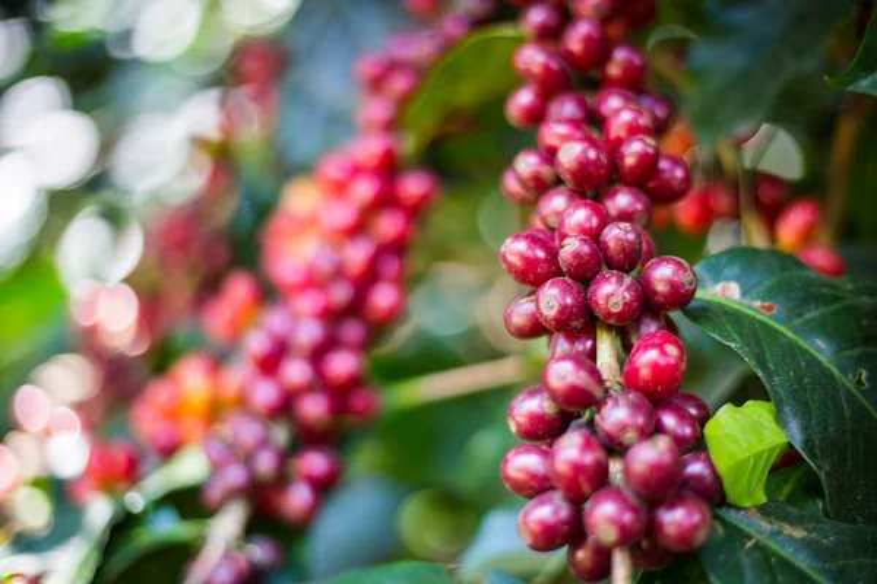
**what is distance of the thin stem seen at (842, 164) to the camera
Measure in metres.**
Around 0.357 metres.

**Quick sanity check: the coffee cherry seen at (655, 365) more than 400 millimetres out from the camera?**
No.

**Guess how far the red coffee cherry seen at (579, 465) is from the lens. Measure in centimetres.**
I'd say 21.9 centimetres.

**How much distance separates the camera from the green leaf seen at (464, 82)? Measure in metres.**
About 0.359 metres from the camera.

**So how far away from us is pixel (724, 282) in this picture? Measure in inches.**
The depth is 10.6 inches.

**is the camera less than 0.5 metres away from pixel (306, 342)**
Yes.

